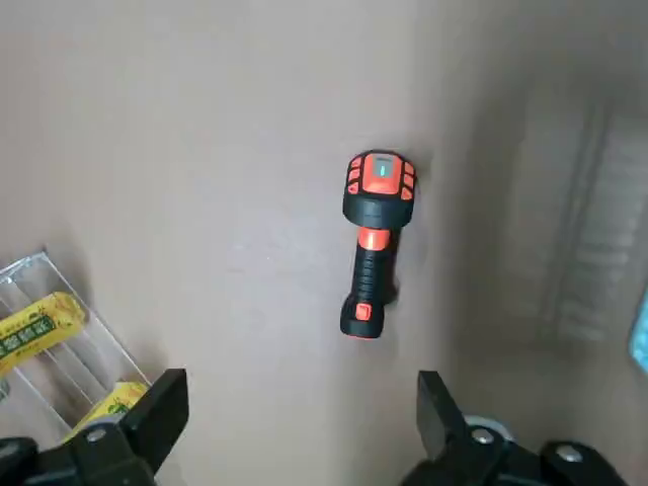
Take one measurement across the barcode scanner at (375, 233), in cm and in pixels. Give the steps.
Real size ~ 20.3 cm
Edge pixels: (366, 338), (383, 150)
Apparent size = sqrt((383 - 366)**2 + (338 - 150)**2) = 189 px
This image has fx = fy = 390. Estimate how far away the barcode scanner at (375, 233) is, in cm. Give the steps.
Distance from the camera = focal length * real size / apparent size = 390 * 20.3 / 189 = 41.9 cm
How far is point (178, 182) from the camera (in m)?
0.484
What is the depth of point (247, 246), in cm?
49.3
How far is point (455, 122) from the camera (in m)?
0.423
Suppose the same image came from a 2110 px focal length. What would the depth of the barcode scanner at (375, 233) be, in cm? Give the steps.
Distance from the camera = focal length * real size / apparent size = 2110 * 20.3 / 189 = 226.6 cm
